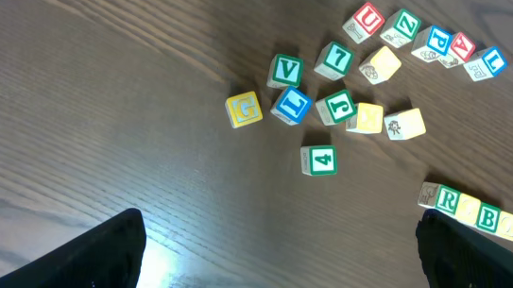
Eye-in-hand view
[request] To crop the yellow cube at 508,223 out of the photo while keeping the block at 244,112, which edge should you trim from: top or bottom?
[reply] bottom
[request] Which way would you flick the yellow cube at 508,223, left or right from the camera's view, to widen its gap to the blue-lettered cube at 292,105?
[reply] right
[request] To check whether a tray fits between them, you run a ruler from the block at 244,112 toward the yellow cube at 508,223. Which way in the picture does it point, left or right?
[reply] right
